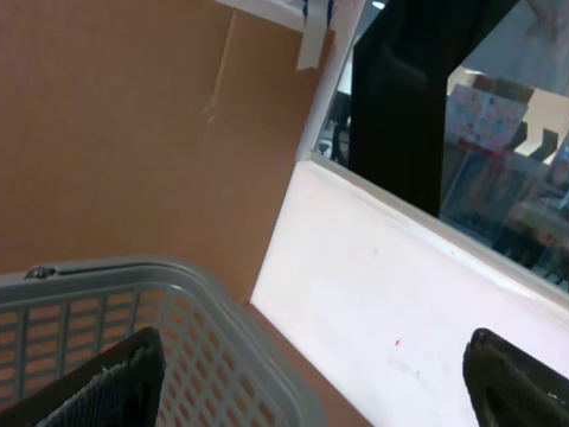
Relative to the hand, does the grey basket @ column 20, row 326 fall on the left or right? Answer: Left, I think.
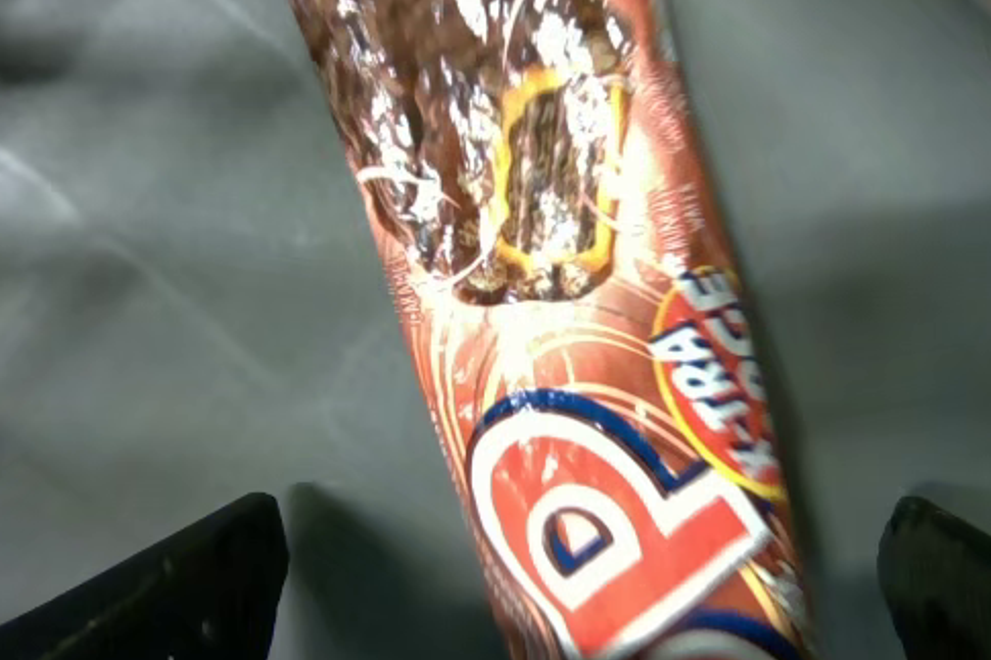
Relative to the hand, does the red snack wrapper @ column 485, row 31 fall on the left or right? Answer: Left, I think.
